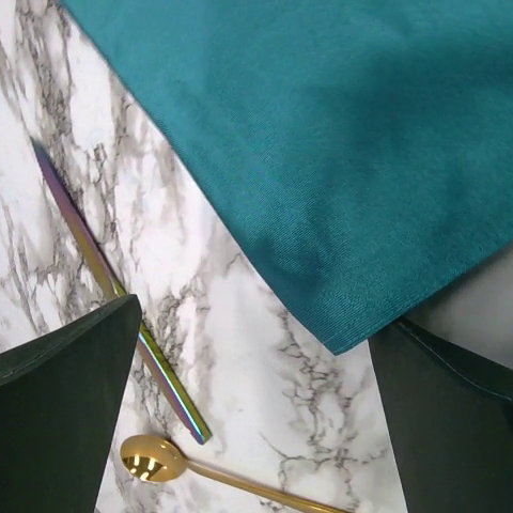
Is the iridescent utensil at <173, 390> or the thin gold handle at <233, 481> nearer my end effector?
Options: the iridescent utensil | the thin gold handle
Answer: the iridescent utensil
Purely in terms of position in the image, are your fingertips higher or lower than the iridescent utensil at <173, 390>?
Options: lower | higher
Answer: higher
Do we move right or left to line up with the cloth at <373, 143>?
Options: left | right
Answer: right
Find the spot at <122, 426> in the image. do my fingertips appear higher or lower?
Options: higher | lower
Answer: higher
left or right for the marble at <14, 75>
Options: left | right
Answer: left
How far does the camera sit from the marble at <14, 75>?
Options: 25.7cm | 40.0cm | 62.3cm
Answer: 25.7cm
